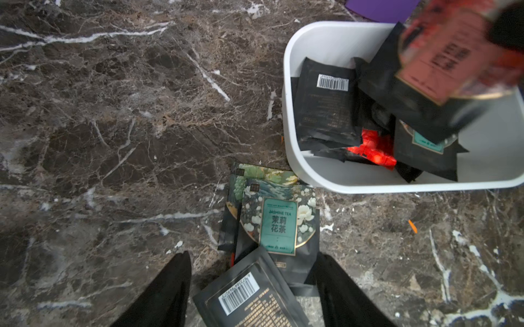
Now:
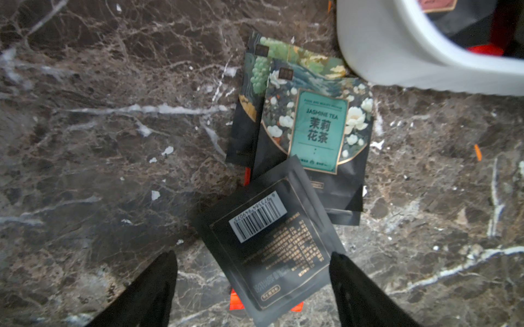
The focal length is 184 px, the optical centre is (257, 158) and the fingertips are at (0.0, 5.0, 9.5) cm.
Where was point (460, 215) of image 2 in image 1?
[412, 282]
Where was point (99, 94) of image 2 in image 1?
[138, 209]
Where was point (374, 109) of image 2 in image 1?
[321, 202]
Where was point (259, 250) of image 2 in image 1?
[241, 321]
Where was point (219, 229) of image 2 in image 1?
[211, 305]
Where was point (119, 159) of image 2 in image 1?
[146, 252]
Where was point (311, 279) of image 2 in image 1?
out of view
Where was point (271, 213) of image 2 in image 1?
[248, 289]
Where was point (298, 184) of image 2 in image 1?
[266, 266]
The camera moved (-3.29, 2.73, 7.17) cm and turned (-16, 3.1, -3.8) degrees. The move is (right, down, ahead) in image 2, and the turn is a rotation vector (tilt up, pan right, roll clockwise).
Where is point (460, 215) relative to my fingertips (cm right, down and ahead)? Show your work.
Match in image 1: (412, 282)
Lens distortion: small
Corrected for the turn = (412, 282) rotated by (16, -3.1, 3.8) degrees = (372, 222)
Shift in x = 372 - 460 = -88 px
Pixels from centre = 372 - 257 = 115 px
Depth = (focal length * move right - pixels from centre * move ahead) / shift = (184 * (-3.29) - 115 * 7.17) / (-88) = (-605.36 - 824.55) / (-88) = -1429.91 / (-88) = 16.2 cm
Right of the camera ≈ 17.9 cm
Down from the camera ≈ 4.7 cm
Offset = (right, down, depth) - fingertips = (17.9, 4.7, 16.2) - (0.0, 5.0, 9.5) = (17.9, -0.3, 6.7) cm
Would closing now pinch that exact spot? no
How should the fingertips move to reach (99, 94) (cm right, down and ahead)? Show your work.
Match in image 1: (138, 209)
Lens distortion: small, but non-square pixels can throw off triangulation
Estimated depth ≈ 12.1 cm
Right of the camera ≈ -10.4 cm
Down from the camera ≈ -4.0 cm
Offset = (right, down, depth) - fingertips = (-10.4, -4.0, 12.1) - (0.0, 5.0, 9.5) = (-10.4, -9.0, 2.6) cm
Would closing now pinch that exact spot? no
